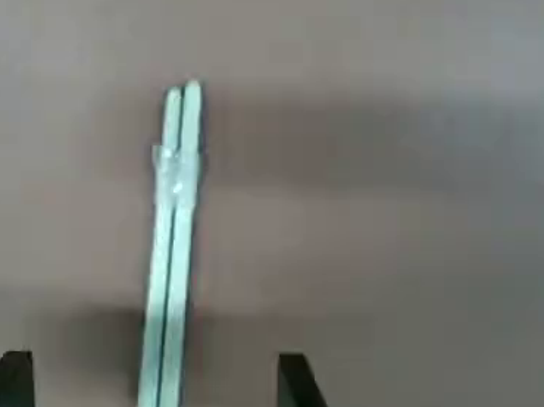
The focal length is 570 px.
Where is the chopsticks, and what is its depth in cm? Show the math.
Location: (172, 285)
Endpoints: (145, 305), (188, 309)
Size in the image = √((188 - 145)² + (309 - 305)²) = 43 px
Real size ≈ 1.4 cm
Depth = focal length · real size / size in the image = 570 · 1.4 / 43 = 18.6 cm
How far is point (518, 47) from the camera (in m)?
0.180
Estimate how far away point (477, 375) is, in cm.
19.7
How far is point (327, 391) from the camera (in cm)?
19.9
